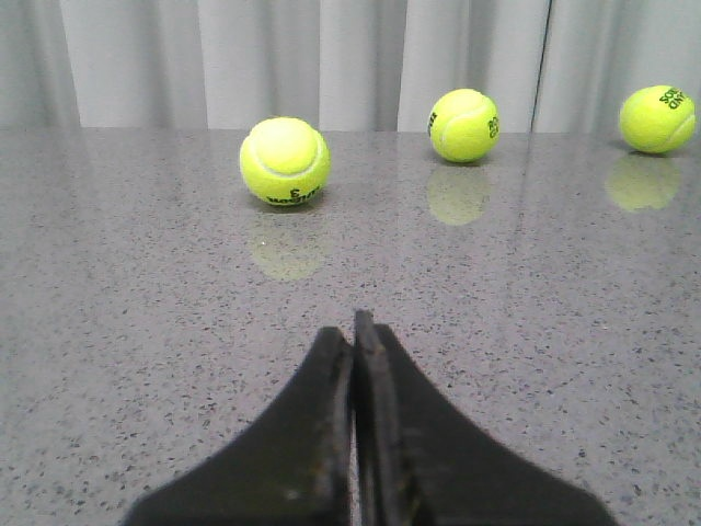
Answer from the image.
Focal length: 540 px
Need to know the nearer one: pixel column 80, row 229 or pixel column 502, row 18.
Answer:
pixel column 80, row 229
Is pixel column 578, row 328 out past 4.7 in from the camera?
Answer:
yes
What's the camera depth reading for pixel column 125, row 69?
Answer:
roughly 25.9 in
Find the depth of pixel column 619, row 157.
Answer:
roughly 21.4 in
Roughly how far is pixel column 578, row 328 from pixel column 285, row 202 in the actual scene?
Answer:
roughly 9.1 in
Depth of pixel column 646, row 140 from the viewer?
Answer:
roughly 21.0 in
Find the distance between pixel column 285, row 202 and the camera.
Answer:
roughly 16.4 in
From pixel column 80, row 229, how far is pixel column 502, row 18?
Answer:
roughly 19.0 in
